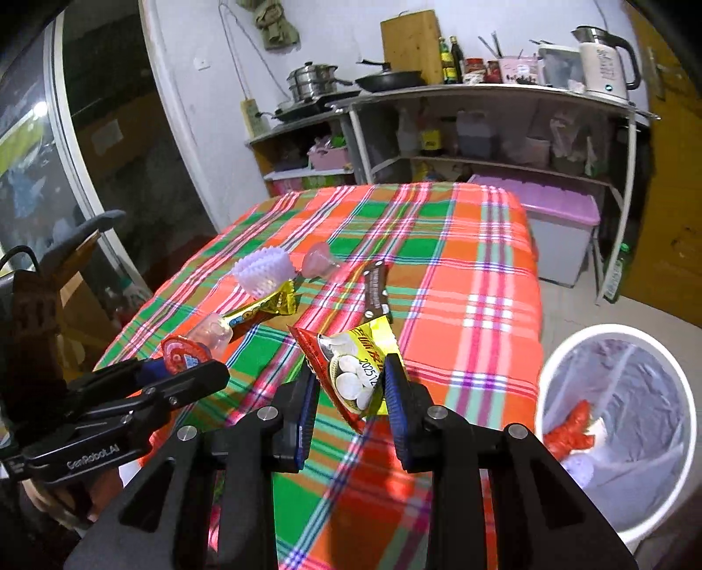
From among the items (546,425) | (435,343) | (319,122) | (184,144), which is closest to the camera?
(435,343)

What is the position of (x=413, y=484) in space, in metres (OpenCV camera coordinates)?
(0.040, 0.117, 0.133)

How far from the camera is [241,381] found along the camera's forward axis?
0.231 m

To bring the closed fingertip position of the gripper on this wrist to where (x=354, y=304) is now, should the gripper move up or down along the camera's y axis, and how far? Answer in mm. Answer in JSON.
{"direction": "up", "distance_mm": 26}

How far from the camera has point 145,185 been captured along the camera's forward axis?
1698mm

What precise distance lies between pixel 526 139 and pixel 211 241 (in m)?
1.139

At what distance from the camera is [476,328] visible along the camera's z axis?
0.209m

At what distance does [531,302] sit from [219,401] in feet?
1.012

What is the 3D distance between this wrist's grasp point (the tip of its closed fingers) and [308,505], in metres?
0.104

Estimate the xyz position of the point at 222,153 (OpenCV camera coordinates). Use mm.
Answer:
(-695, -775, 1215)

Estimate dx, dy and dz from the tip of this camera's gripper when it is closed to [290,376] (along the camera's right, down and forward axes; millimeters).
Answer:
(-53, 35, 96)

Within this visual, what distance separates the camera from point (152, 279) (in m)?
1.930

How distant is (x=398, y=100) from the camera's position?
983 millimetres

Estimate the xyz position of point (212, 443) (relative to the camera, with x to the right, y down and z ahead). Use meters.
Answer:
(-0.042, 0.045, 0.065)

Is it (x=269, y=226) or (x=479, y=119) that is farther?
(x=479, y=119)

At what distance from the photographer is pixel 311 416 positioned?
0.088 m

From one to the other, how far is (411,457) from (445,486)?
1.8cm

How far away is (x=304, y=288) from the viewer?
31.7 cm

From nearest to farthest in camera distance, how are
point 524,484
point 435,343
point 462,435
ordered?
point 524,484 → point 462,435 → point 435,343

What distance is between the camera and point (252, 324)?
11.47 inches

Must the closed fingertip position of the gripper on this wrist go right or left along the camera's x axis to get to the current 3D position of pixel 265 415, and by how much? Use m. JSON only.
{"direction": "left", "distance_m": 0.028}

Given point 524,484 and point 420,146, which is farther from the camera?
point 420,146

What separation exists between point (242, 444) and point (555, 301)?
1.081 meters

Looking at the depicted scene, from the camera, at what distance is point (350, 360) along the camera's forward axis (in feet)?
0.350

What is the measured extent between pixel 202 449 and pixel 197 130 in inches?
60.96

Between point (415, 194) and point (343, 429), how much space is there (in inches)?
16.12

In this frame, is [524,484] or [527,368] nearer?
[524,484]
